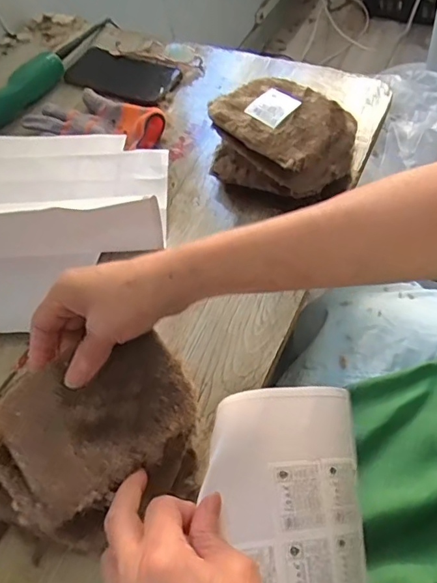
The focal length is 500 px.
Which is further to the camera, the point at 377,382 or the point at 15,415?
the point at 377,382

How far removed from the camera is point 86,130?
64.3cm

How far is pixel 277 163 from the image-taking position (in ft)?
1.572

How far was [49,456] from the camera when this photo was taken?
0.349 meters

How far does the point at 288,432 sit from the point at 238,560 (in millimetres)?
102

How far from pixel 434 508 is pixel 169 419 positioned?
223 mm

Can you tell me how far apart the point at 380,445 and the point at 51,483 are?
26.0 centimetres

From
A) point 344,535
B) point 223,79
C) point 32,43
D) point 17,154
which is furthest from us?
point 32,43

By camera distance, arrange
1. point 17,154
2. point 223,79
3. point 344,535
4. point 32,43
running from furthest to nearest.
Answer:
point 32,43, point 223,79, point 17,154, point 344,535

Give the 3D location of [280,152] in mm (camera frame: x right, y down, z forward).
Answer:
(60, -135, 476)

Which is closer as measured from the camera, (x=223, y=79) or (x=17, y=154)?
(x=17, y=154)

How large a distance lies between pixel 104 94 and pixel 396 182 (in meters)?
0.518

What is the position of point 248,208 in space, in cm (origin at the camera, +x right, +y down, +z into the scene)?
(3.4, -9.1, 54.3)

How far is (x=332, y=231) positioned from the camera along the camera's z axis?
0.313 metres

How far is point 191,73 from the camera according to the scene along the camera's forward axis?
2.337 ft

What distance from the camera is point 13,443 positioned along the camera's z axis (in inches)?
14.10

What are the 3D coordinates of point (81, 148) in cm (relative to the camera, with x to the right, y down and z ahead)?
(-16.1, -17.1, 60.8)

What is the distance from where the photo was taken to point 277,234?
1.057ft

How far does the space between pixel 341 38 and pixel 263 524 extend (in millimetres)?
1635

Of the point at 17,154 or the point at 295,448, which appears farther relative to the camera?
the point at 17,154

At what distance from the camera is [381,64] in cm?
143.9

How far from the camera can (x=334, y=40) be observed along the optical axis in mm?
1572

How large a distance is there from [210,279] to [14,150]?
41.1 cm
